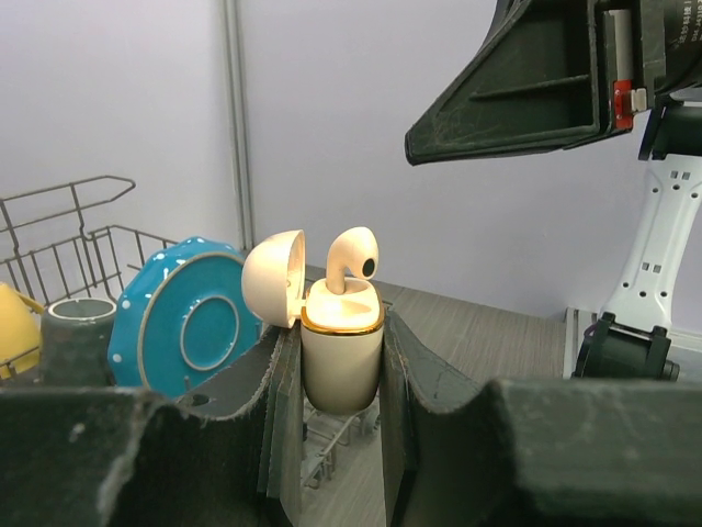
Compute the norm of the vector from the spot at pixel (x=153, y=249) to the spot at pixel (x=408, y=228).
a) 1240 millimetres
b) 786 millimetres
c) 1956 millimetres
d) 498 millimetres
d
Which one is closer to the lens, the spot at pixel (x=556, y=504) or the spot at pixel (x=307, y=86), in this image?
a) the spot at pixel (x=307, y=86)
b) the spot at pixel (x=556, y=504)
b
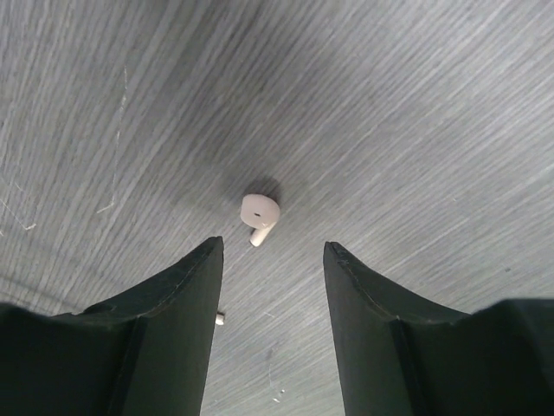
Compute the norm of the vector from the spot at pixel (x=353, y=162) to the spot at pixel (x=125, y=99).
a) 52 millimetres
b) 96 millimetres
b
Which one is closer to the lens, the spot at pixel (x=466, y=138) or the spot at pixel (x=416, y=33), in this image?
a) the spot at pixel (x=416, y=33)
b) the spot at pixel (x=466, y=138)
a
